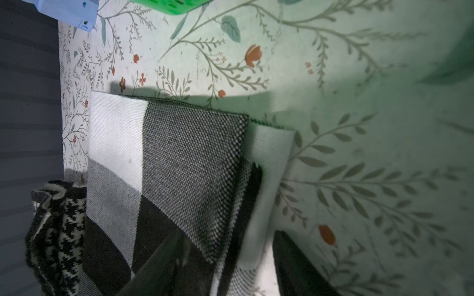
Am I to the right of the scarf at column 179, row 158, meaning I should slide left?
1. Yes
2. No
Answer: 1
Please report the distance between the lens and the scarf at column 179, row 158.
1. 0.521 m
2. 0.245 m
3. 0.115 m
Answer: 3
What is the up/down distance the TCP must travel in the tool frame to align with the scarf at column 179, row 158?
1. down 0.029 m
2. up 0.029 m
Answer: 2
